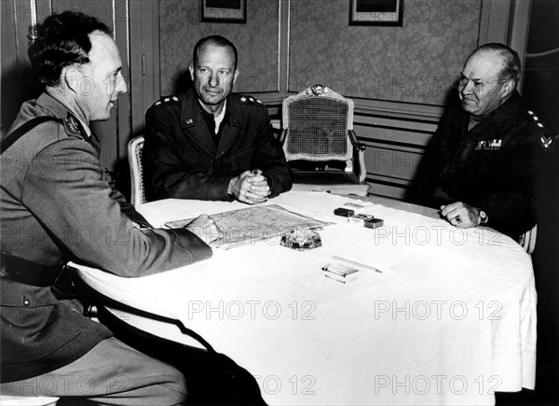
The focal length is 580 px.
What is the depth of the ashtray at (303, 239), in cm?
193.3
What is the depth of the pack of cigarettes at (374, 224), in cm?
218.8
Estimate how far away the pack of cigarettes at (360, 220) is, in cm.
227.0
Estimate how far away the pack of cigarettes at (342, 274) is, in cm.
168.1
